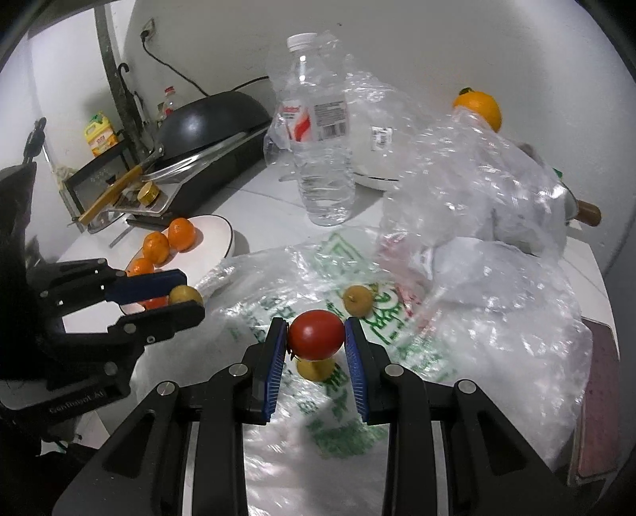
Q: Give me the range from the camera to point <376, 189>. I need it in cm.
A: 31.5 centimeters
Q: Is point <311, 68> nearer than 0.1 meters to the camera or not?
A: No
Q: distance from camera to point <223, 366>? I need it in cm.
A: 18.2 centimeters
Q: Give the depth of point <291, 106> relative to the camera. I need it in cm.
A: 20.8 centimeters
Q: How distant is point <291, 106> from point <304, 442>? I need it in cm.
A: 28.6 centimeters
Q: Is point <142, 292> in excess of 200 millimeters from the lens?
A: No
